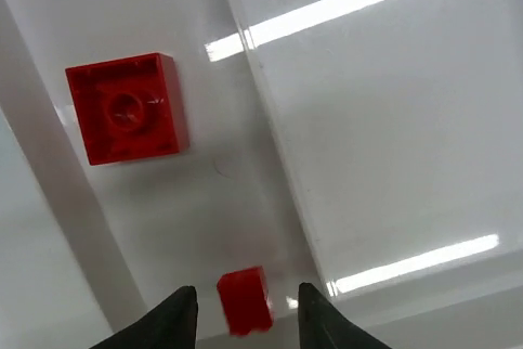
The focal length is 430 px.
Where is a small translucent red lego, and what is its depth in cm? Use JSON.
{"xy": [128, 100], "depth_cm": 14.5}
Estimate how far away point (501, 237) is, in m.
0.17
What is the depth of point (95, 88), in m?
0.14
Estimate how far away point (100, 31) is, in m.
0.16
